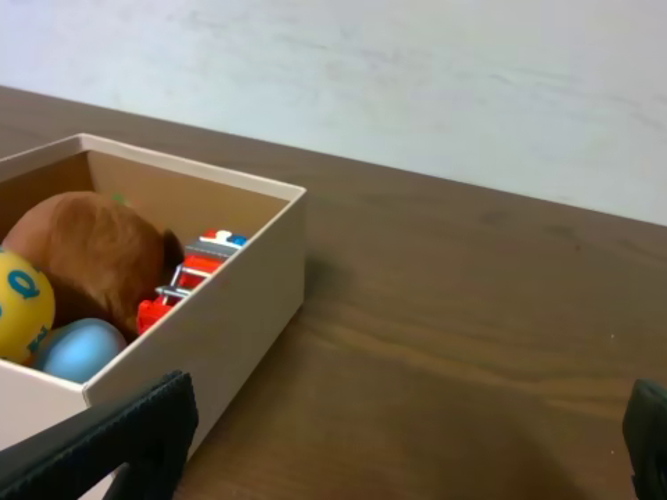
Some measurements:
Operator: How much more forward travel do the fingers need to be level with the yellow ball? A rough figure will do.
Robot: Close to 10 cm.
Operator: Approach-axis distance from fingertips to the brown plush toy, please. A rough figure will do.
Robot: Around 16 cm to go.
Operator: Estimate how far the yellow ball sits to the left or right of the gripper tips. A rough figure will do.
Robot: 18 cm to the left, approximately.
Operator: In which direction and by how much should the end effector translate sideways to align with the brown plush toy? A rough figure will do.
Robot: Maybe 18 cm to the left.
